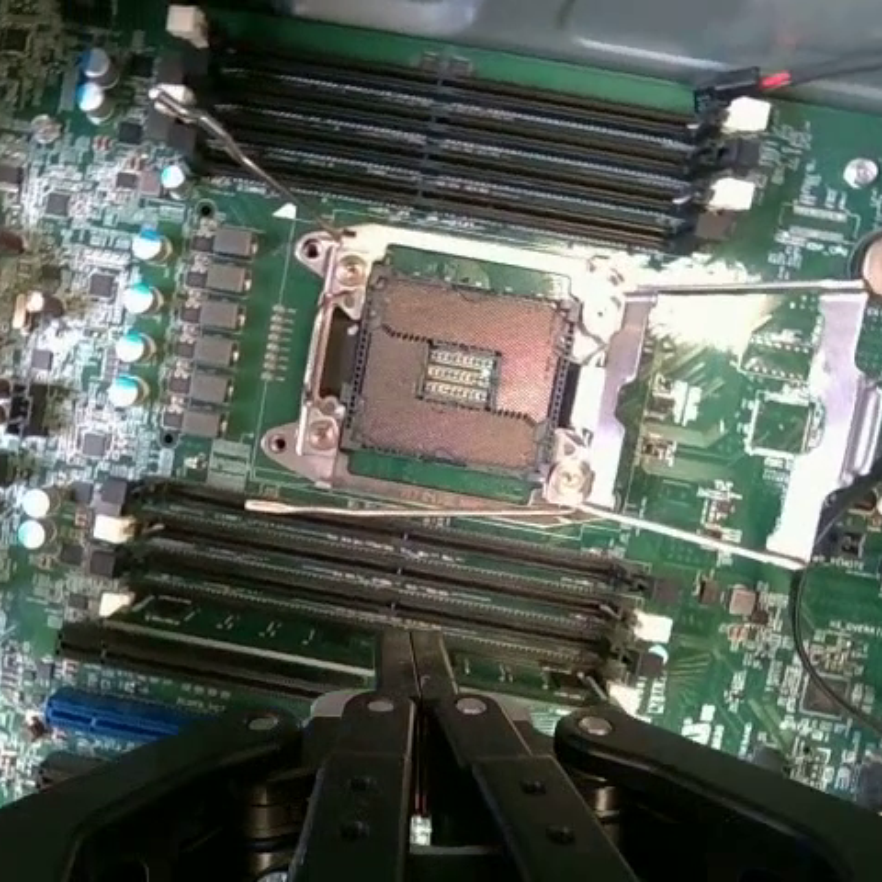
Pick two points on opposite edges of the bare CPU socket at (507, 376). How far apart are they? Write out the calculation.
Physical span ~ 8.4 cm
Edge pixels: (311, 351), (617, 390)
Apparent span = sqrt((617 - 311)**2 + (390 - 351)**2) = 308 px
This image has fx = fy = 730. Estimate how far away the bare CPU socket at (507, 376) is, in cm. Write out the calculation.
Distance = focal length * physical span / apparent span = 730 * 8.4 / 308 = 19.9 cm
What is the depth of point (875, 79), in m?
0.183
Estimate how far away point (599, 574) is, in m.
0.203
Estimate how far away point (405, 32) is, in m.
0.202
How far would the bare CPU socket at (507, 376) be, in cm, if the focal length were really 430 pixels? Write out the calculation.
Distance = focal length * physical span / apparent span = 430 * 8.4 / 308 = 11.7 cm
